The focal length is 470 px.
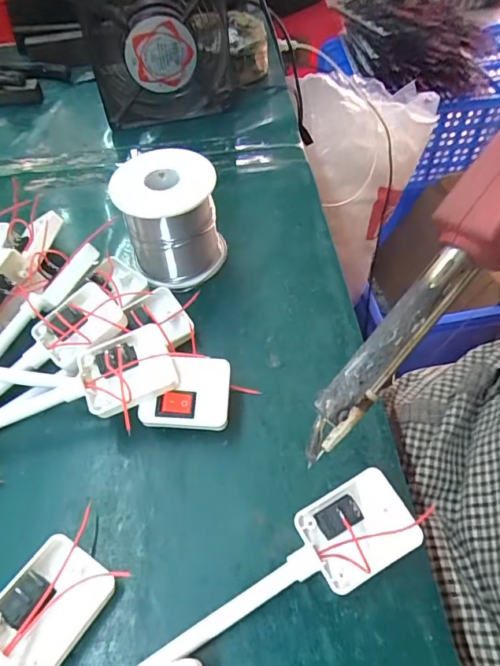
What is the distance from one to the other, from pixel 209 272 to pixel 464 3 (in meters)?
2.67

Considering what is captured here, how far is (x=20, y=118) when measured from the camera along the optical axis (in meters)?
0.46

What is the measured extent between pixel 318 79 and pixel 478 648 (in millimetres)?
685

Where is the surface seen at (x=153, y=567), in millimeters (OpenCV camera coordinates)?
(-45, 110, 221)

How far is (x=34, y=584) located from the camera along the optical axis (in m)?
0.20

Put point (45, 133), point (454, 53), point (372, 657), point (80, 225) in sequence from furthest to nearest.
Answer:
point (454, 53) > point (45, 133) > point (80, 225) > point (372, 657)

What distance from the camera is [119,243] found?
0.35 meters

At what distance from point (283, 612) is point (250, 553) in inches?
1.09

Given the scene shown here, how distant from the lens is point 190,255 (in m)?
0.32

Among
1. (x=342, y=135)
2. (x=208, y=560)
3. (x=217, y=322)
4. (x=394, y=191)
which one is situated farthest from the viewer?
(x=394, y=191)

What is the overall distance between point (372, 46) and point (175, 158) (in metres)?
0.98

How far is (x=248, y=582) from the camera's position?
0.22m

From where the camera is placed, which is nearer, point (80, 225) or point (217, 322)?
point (217, 322)

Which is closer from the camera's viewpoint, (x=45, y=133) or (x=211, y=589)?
(x=211, y=589)

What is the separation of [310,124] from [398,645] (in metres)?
0.67

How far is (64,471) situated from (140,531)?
5.5 centimetres

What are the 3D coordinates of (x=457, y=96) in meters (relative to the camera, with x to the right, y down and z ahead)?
(0.462, -0.527, 1.055)

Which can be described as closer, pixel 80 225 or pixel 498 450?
pixel 498 450

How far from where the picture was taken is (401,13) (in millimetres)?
1021

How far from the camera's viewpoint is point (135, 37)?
37.8 centimetres

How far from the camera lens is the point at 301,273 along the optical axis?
32.9 cm

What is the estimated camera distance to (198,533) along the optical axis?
22.9 centimetres

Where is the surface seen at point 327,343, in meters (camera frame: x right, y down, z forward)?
(0.048, 0.006, 0.295)
